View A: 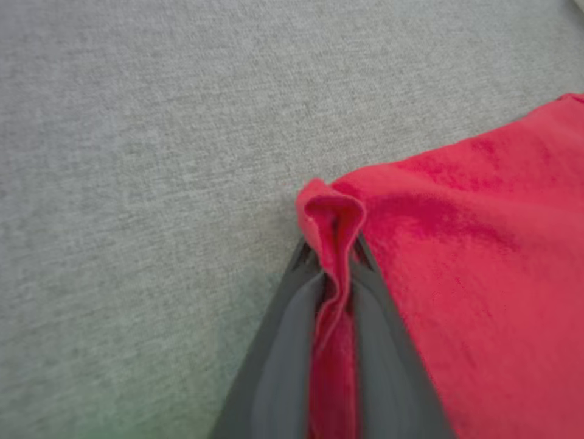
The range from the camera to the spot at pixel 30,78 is 100 millimeters.
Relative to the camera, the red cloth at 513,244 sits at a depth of 96 millimeters.
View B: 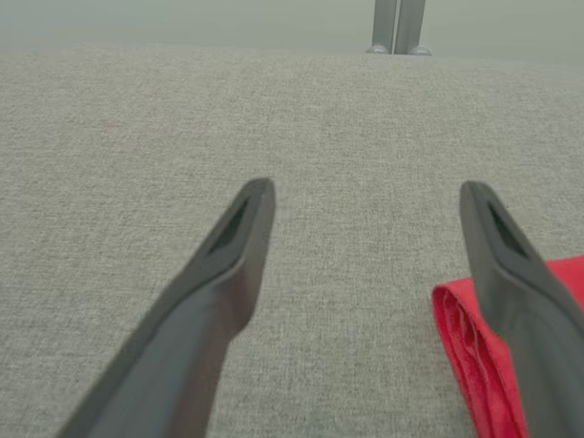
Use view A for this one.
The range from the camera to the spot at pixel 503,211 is 98 millimeters.
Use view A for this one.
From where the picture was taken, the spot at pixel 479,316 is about 89 millimeters away.
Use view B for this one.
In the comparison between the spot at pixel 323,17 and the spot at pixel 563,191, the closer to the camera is the spot at pixel 563,191.
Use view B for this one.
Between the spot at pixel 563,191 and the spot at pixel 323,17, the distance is 536 millimeters.
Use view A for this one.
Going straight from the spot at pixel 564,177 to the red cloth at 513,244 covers 47 millimeters.
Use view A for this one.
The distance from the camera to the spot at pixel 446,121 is 118 millimeters.
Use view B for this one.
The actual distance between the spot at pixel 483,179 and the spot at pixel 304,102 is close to 130 millimeters.
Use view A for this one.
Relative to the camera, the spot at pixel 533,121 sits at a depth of 117 millimeters.
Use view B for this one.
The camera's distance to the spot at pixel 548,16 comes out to 637 millimeters.
